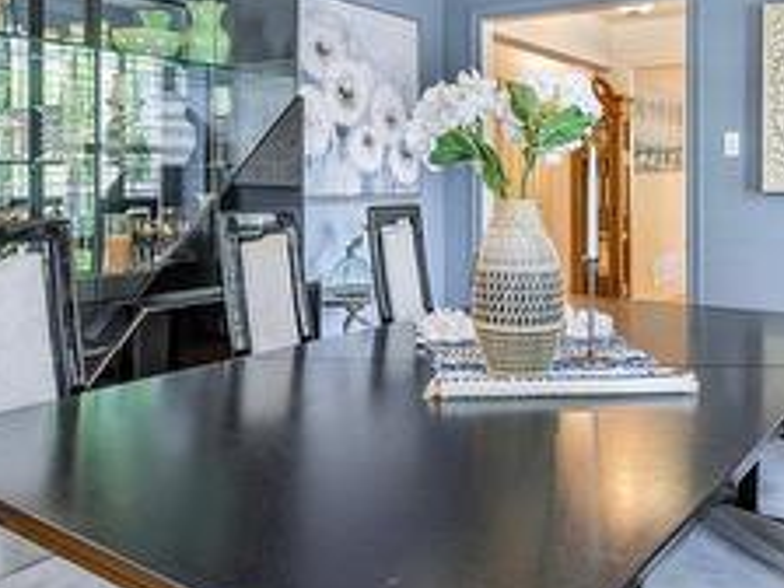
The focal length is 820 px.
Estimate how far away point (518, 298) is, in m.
1.624
